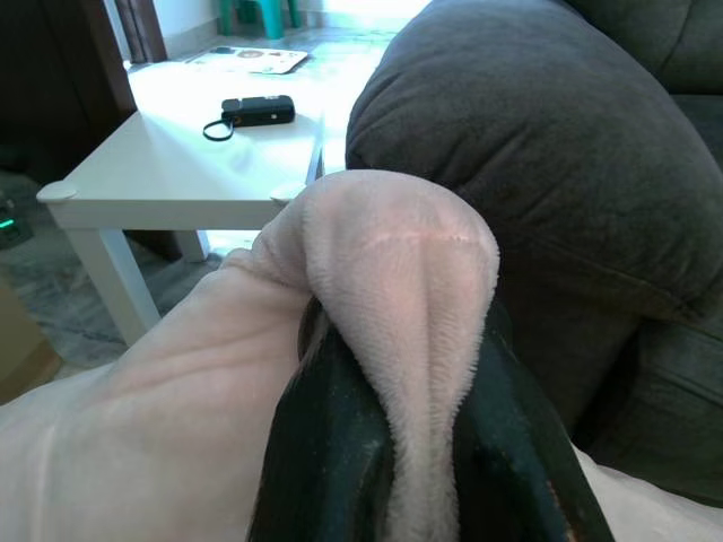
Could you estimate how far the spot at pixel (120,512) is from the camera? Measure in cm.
Roughly 10.4 cm.
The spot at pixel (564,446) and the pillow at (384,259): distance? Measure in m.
0.033 m or so.
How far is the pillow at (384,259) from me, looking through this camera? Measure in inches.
2.4 in.
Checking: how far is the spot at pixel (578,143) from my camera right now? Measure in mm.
Close to 243 mm.
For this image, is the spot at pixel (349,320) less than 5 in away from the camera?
yep
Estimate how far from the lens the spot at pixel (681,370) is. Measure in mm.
Looks like 332 mm.
